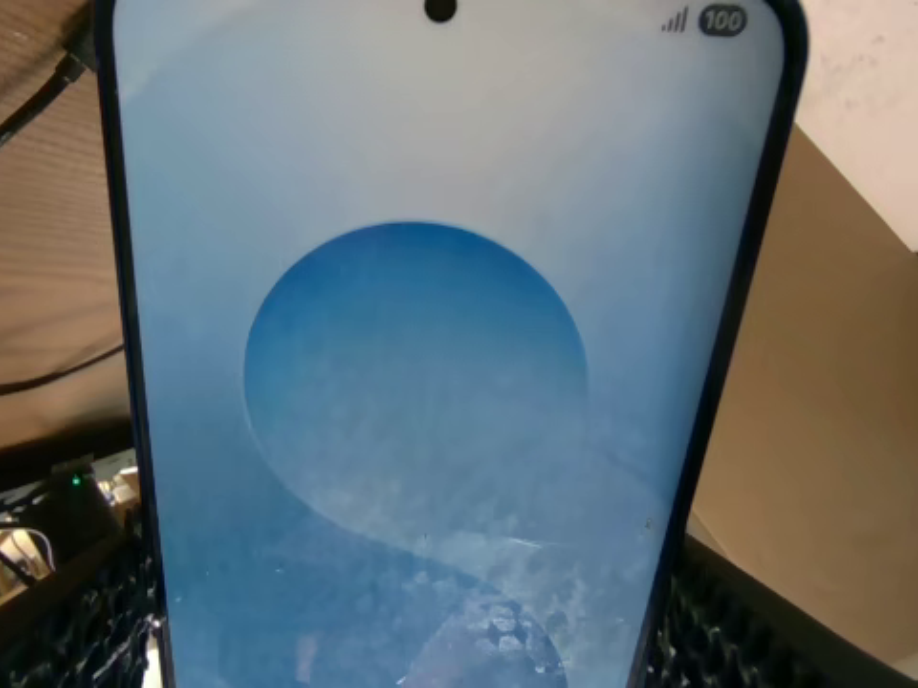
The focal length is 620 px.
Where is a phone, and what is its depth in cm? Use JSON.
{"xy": [442, 188], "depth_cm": 7.0}
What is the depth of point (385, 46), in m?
0.065
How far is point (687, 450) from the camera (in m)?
0.079
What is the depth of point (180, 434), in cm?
8.3
